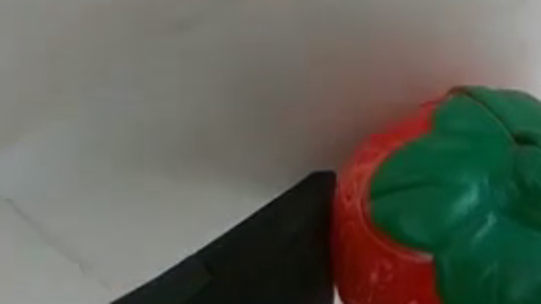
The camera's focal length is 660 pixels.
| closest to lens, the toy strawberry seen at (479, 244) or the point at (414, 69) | the toy strawberry seen at (479, 244) |
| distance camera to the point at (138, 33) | 9.7 cm |
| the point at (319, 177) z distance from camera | 10.5 cm |
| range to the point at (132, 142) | 10.6 cm |
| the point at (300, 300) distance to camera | 8.5 cm |
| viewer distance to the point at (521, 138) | 8.8 cm |
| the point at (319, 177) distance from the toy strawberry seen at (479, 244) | 3.0 cm |
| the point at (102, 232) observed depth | 11.3 cm |
